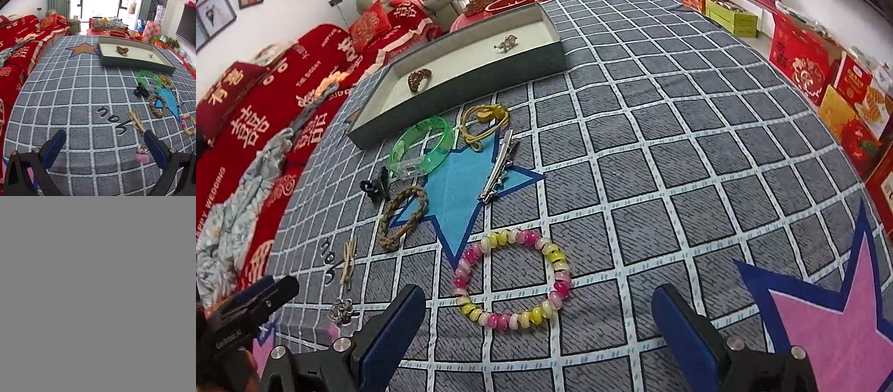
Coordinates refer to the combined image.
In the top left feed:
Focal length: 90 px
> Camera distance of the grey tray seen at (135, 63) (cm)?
24.9 cm
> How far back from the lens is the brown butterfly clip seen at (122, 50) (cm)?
30.6 cm
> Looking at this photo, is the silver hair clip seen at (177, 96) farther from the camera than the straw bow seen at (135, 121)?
yes
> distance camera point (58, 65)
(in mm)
262 mm
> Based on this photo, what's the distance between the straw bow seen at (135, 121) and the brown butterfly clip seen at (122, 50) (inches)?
10.4 in
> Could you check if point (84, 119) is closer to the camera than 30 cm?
yes
